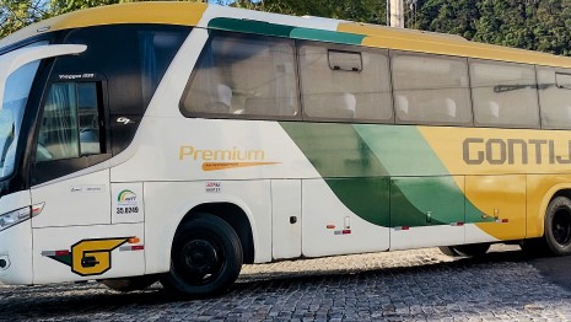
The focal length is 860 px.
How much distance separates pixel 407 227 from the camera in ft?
42.3

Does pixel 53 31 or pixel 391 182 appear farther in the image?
pixel 391 182

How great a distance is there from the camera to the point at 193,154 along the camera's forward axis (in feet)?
34.3

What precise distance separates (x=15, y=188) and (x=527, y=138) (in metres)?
9.30

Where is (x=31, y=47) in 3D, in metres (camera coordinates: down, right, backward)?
(-1.30, -2.92, -9.90)

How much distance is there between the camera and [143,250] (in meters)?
9.89

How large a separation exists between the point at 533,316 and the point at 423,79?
5.56 metres

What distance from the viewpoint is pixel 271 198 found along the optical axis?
11224 millimetres

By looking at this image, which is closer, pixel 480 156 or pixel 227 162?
pixel 227 162

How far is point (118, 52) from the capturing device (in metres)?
10.1

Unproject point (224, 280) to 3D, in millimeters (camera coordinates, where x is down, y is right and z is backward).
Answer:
(1475, -756, -10669)

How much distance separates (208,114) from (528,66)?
289 inches

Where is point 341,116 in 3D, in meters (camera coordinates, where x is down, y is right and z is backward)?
(-0.63, 0.80, -12.22)

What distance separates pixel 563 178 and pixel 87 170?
9.53 metres

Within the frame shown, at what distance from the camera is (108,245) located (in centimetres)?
967

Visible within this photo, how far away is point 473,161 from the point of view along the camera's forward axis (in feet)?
46.3

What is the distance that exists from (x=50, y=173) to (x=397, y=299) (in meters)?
4.32

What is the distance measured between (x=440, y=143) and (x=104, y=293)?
560cm

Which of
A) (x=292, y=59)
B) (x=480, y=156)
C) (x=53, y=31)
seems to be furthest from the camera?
(x=480, y=156)

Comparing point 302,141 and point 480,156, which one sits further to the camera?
point 480,156

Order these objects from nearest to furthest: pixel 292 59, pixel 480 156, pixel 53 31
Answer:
1. pixel 53 31
2. pixel 292 59
3. pixel 480 156

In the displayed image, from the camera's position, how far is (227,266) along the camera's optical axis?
1065 cm

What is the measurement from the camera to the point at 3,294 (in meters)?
12.8
